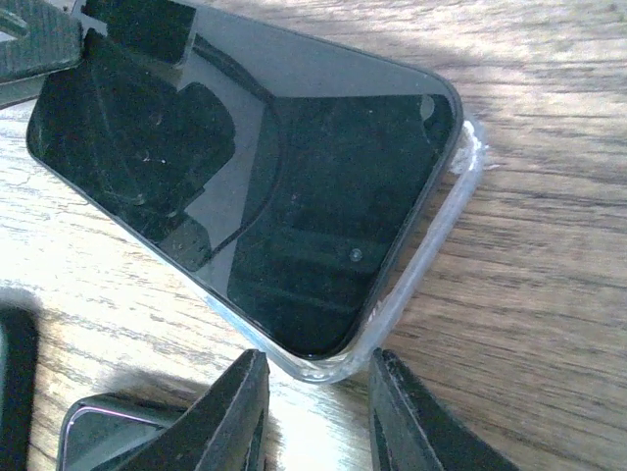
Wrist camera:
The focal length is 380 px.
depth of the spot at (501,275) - 8.9 centimetres.
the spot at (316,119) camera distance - 9.2 centimetres.
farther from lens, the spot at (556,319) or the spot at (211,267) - The spot at (211,267).
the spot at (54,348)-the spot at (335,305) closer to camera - The spot at (335,305).
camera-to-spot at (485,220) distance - 9.1 centimetres.
